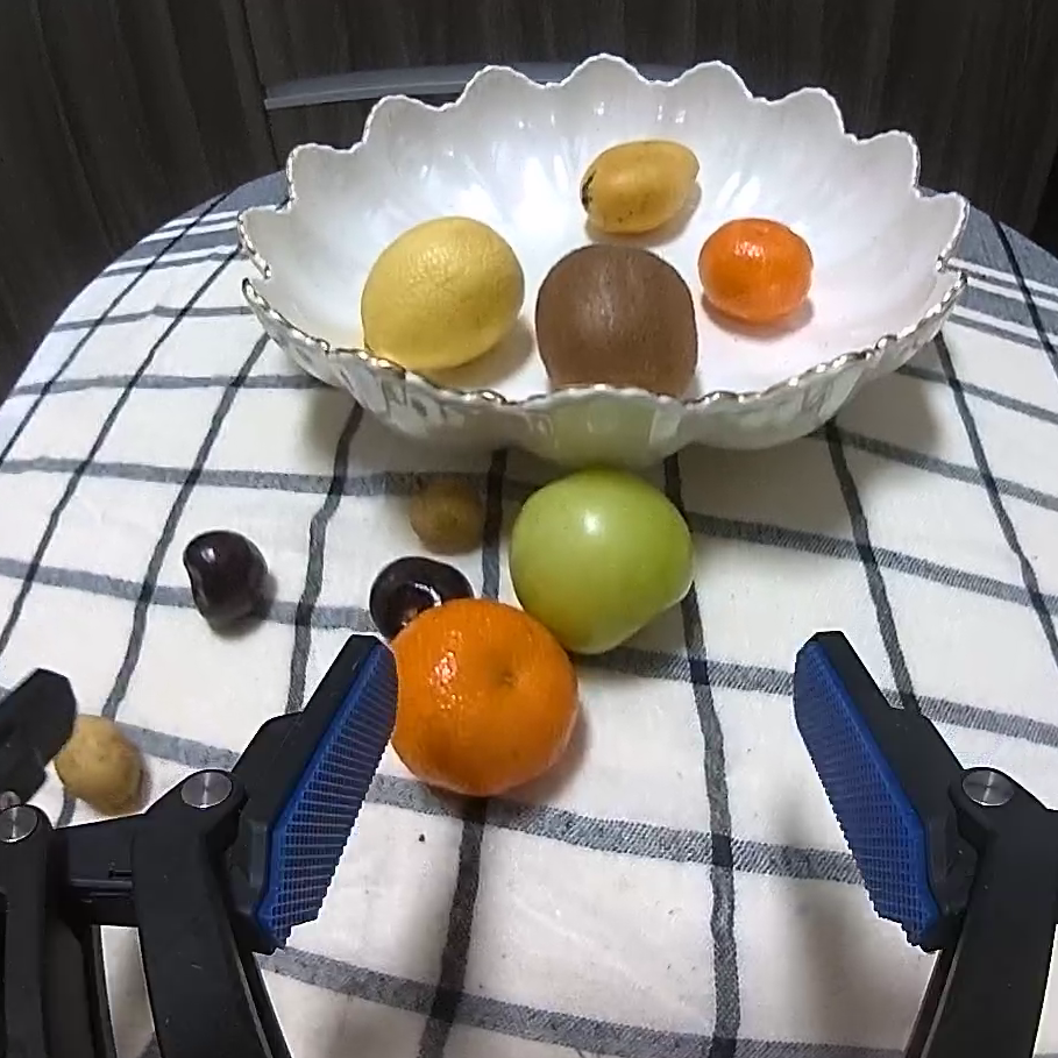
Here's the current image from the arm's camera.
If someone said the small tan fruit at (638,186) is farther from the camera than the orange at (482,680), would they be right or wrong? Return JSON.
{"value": "right"}
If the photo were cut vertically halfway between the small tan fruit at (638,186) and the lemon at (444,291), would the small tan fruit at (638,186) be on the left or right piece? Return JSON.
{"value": "right"}
